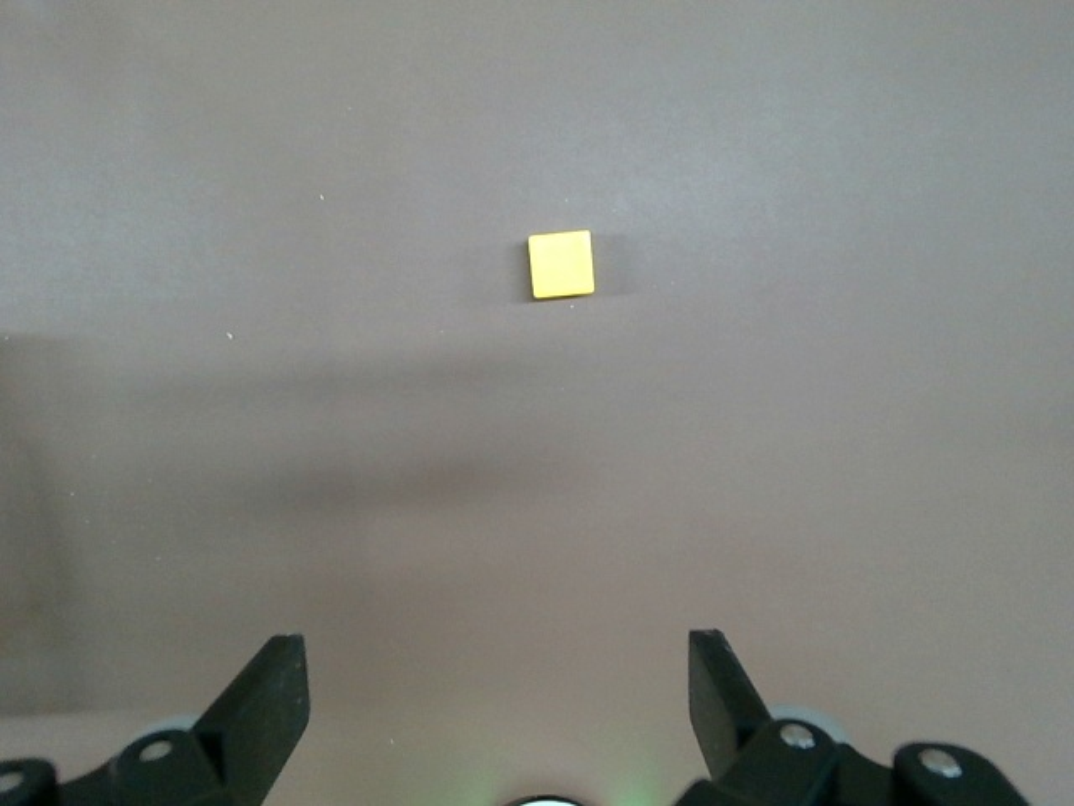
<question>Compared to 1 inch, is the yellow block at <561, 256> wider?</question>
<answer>Yes.</answer>
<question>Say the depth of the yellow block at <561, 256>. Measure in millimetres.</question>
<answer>529</answer>
